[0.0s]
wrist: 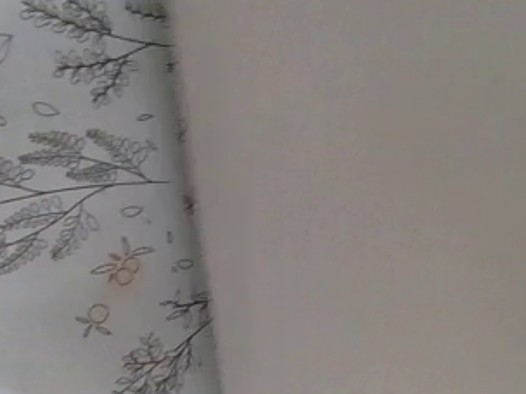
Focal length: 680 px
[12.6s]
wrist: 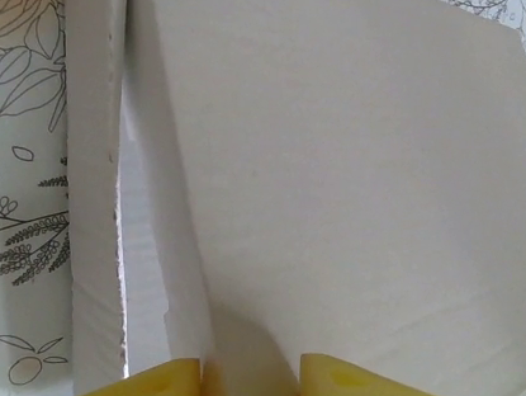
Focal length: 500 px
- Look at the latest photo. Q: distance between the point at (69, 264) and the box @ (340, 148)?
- Roughly 79 mm.
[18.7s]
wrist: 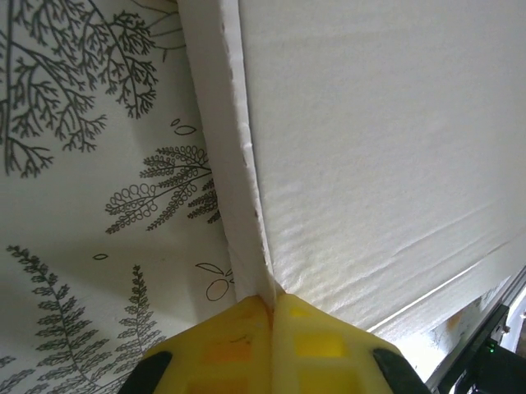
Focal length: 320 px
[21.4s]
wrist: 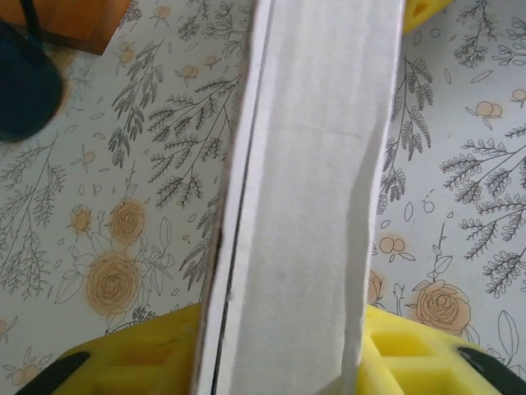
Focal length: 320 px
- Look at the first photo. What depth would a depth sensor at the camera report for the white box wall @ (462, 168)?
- Roughly 117 mm.
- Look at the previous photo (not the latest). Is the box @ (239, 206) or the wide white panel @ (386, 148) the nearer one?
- The box.
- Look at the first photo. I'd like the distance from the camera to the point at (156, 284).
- Roughly 197 mm.
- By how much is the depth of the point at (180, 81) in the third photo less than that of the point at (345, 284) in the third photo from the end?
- 30 mm.
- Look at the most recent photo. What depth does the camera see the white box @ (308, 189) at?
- Roughly 62 mm.
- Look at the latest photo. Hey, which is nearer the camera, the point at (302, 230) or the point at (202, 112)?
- The point at (302, 230).
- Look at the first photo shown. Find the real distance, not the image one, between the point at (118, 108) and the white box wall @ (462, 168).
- Roughly 107 mm.
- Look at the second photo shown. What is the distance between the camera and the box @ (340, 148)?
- Roughly 125 mm.
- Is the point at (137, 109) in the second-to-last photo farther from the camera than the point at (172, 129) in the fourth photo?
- No.
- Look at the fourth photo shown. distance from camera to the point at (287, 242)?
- Roughly 61 mm.
